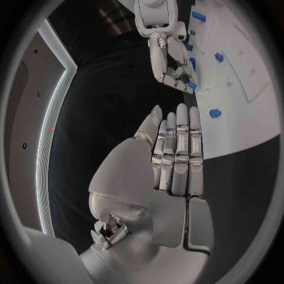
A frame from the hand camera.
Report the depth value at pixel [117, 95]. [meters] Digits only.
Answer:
0.722
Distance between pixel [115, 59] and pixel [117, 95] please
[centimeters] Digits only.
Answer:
65.5
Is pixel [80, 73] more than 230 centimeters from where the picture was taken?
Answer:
No
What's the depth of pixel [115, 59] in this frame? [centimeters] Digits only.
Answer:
89.0
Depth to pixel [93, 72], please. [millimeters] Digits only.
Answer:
907
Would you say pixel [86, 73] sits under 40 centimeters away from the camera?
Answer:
No
